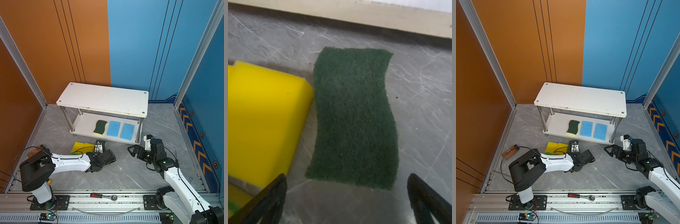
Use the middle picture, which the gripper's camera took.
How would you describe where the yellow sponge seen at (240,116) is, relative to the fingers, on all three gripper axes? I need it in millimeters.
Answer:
87 mm left, then 37 mm up, then 30 mm forward.
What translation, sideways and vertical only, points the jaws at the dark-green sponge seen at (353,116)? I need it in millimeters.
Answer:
6 mm right, then 35 mm up.
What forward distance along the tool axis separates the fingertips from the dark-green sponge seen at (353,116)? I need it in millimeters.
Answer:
32 mm.
